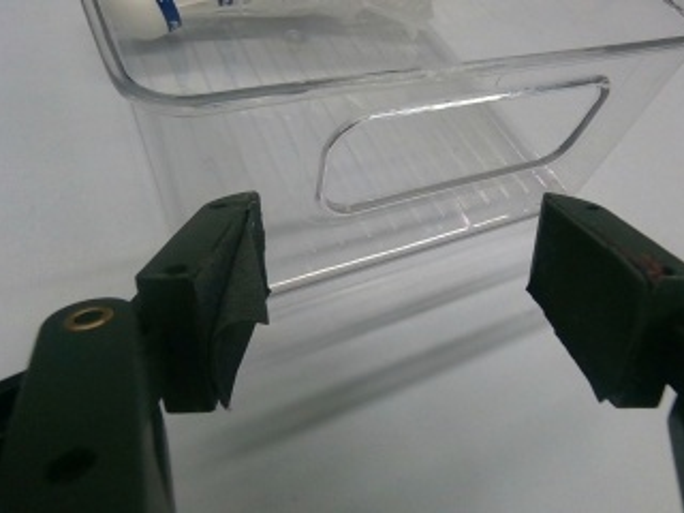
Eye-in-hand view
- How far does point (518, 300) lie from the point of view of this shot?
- 6.2in
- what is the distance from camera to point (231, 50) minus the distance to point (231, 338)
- 4.8in
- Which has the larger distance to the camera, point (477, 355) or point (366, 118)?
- point (477, 355)
